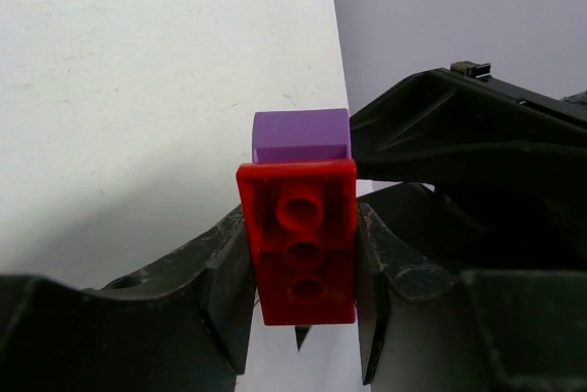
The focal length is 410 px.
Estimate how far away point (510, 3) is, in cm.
63.4
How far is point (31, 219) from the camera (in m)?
0.223
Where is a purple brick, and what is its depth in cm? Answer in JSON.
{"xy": [284, 135], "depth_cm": 12.9}
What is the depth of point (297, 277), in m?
0.125
